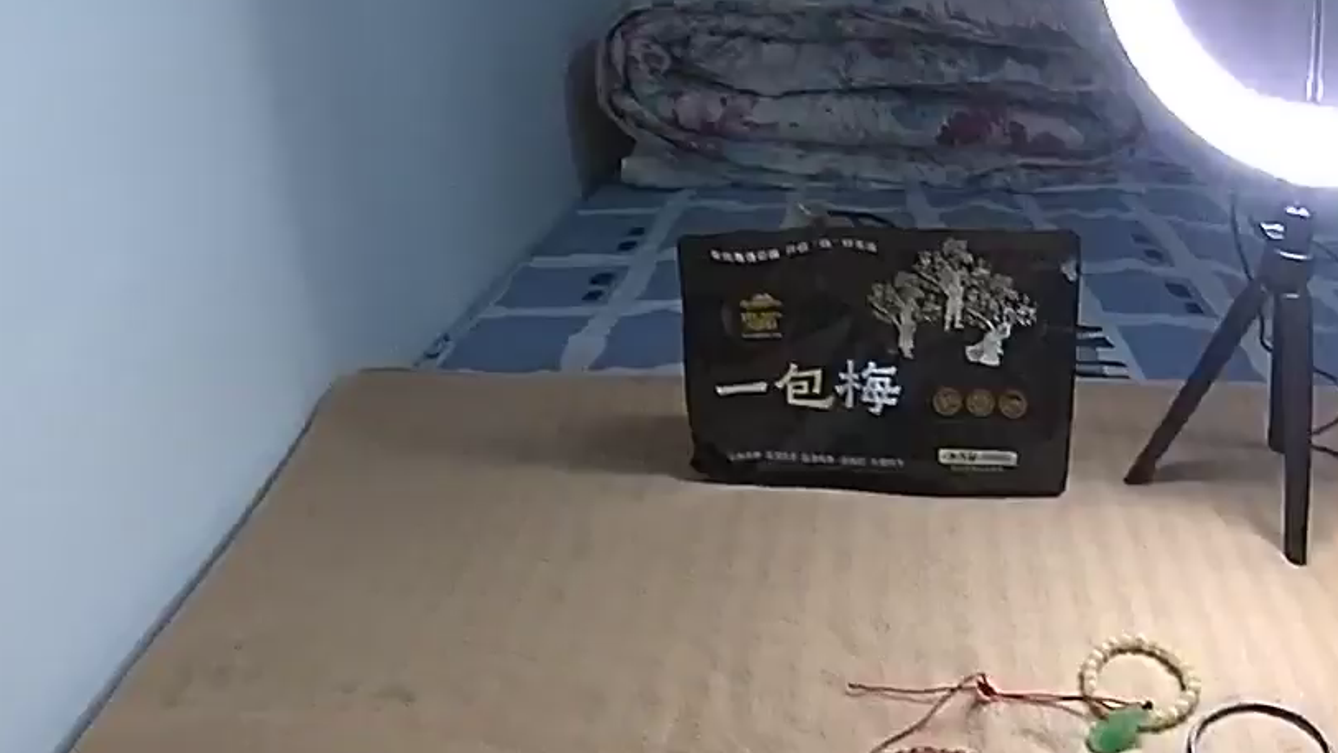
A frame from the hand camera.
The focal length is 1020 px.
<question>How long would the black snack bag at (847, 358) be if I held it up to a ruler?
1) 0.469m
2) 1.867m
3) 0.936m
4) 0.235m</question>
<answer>4)</answer>
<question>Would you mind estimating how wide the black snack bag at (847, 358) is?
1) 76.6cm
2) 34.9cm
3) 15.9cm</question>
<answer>3)</answer>
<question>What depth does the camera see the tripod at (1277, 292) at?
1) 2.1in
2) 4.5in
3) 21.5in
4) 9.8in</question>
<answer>3)</answer>
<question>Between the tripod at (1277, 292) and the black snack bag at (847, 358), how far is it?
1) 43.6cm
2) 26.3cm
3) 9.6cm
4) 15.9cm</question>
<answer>2)</answer>
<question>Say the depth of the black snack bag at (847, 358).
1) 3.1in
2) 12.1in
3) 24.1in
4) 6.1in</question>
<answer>3)</answer>
